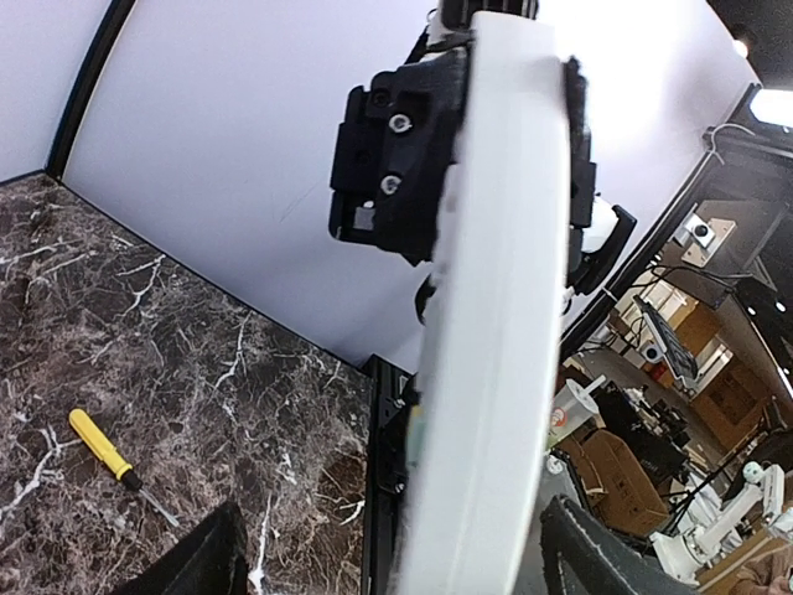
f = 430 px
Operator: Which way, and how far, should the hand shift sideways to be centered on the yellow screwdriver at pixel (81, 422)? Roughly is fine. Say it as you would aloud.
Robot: left: twenty-nine centimetres
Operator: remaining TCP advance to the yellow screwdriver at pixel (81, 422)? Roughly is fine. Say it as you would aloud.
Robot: eighteen centimetres
